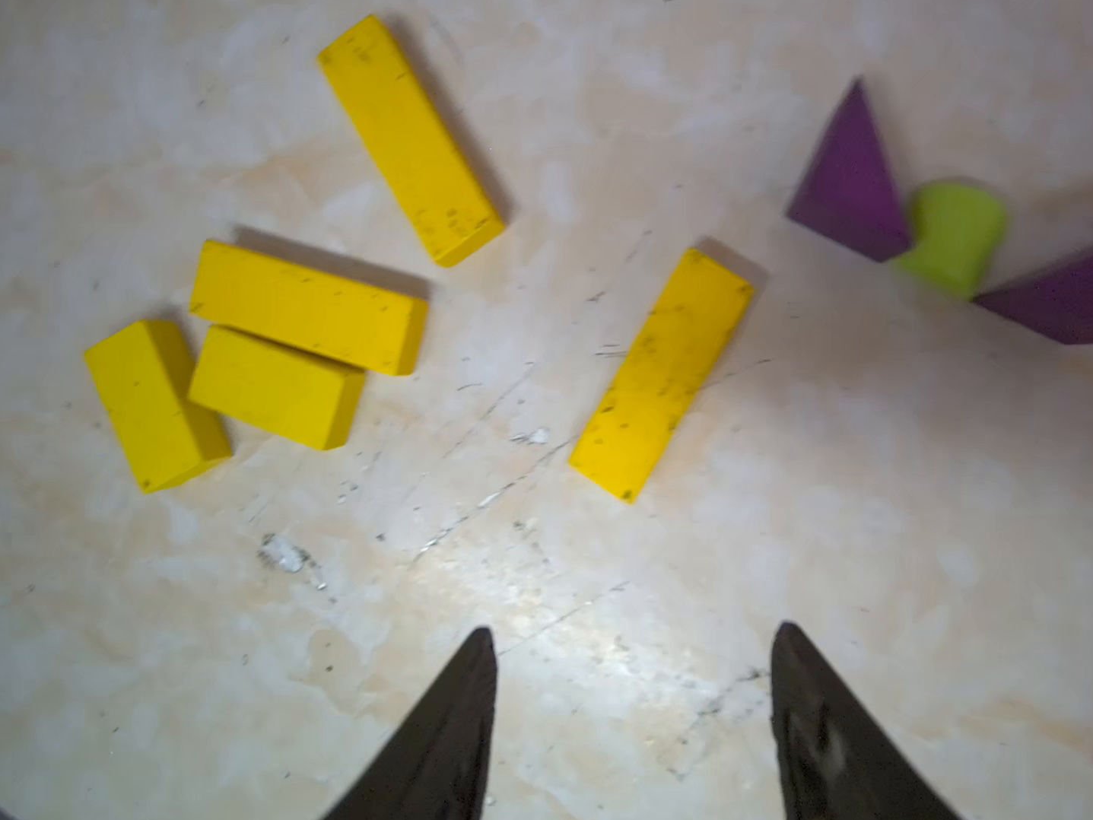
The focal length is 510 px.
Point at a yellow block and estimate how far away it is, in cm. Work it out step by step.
Location: (698, 312)
Endpoints: (598, 483), (723, 267)
Apparent size = √((723 − 598)² + (483 − 267)²) = 250 px
Real size ≈ 9.0 cm
Depth = focal length × real size ÷ apparent size = 510 × 9.0 ÷ 250 = 18.4 cm
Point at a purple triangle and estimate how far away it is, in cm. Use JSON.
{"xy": [845, 204], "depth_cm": 17.8}
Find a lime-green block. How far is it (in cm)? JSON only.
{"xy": [957, 217], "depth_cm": 18.6}
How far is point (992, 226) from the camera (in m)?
0.186
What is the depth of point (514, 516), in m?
0.212
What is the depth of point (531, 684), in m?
0.210
